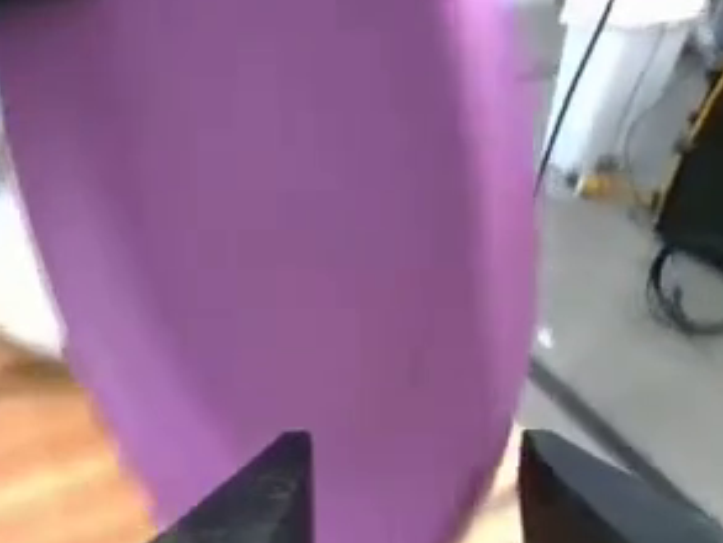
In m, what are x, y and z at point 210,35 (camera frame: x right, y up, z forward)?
(-0.033, 0.052, 0.182)

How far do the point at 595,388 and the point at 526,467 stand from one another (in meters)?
1.967

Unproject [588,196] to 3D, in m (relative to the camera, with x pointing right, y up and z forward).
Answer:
(0.778, 0.253, 2.788)

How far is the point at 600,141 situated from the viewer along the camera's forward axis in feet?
9.557

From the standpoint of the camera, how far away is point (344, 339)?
0.514ft

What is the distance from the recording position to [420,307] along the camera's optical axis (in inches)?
5.21

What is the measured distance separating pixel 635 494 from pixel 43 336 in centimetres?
35.3

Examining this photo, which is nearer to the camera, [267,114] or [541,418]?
[267,114]

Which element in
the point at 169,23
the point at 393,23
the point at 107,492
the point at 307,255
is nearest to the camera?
the point at 393,23

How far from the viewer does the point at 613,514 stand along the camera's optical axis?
7.8 centimetres

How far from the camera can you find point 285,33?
15.4 centimetres

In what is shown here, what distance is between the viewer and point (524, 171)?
0.092 metres

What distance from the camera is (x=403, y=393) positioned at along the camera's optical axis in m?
0.138

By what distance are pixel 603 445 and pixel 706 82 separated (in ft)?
5.830

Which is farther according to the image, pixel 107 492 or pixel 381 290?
pixel 107 492

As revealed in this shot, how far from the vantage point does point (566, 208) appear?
8.886 ft

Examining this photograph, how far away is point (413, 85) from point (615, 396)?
1.958 m

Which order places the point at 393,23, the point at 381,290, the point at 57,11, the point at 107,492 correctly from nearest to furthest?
the point at 393,23, the point at 381,290, the point at 57,11, the point at 107,492

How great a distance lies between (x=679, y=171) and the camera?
2.387m

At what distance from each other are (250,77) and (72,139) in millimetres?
85

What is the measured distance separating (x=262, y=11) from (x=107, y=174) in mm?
90

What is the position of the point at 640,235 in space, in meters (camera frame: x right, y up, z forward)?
(0.894, 0.111, 2.598)

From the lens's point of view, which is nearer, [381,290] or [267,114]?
[381,290]
